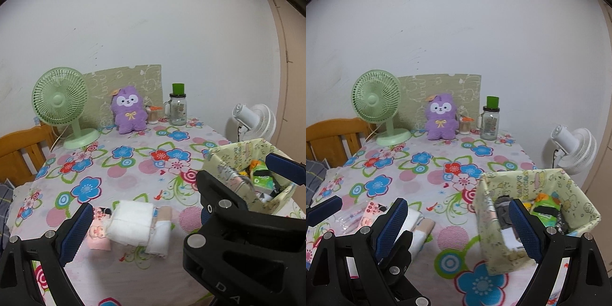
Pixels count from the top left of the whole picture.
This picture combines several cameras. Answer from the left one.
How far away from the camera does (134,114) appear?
573 millimetres

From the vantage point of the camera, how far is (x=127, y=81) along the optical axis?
2.025 ft

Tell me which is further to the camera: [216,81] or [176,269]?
[216,81]

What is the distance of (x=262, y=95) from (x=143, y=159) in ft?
3.511

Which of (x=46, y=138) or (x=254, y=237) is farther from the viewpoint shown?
(x=46, y=138)

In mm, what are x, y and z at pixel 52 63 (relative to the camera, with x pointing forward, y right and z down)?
(459, -458, -434)

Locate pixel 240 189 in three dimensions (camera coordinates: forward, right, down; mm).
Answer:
(176, 126, 50)

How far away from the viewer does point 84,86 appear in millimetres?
406

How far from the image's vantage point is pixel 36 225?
21.6 centimetres

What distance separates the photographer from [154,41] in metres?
0.542

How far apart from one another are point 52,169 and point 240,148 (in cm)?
54.7

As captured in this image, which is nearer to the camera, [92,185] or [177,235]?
[177,235]

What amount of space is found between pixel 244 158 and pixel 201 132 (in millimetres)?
286

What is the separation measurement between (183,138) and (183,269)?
433 millimetres

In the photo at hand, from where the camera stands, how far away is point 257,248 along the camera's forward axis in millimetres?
34

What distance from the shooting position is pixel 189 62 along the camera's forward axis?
63.0cm

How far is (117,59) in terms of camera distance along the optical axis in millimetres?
549
